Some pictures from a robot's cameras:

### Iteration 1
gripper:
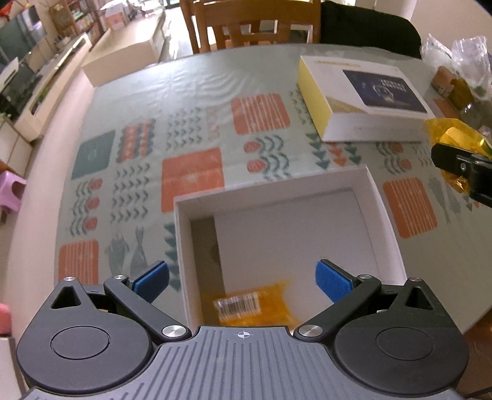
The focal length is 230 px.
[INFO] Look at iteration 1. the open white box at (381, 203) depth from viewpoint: 10 inches.
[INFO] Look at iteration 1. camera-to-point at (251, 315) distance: 9 inches.

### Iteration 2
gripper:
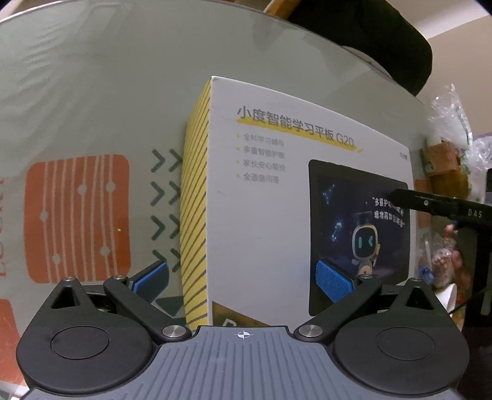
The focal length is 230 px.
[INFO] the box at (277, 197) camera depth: 5 inches.
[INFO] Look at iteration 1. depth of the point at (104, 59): 58 inches.
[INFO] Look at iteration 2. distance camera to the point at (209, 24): 9 inches.
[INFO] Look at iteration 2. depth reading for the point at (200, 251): 5 inches.
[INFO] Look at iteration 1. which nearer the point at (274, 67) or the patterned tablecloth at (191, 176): The patterned tablecloth at (191, 176).
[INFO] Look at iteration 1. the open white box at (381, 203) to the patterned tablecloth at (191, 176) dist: 11 inches.
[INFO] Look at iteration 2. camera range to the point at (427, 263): 16 inches.
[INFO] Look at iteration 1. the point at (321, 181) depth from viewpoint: 11 inches.
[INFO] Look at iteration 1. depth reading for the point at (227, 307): 9 inches.
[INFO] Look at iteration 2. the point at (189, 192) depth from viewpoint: 6 inches.
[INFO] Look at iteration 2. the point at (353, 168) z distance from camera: 7 inches.
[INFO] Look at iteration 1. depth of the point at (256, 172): 14 inches.
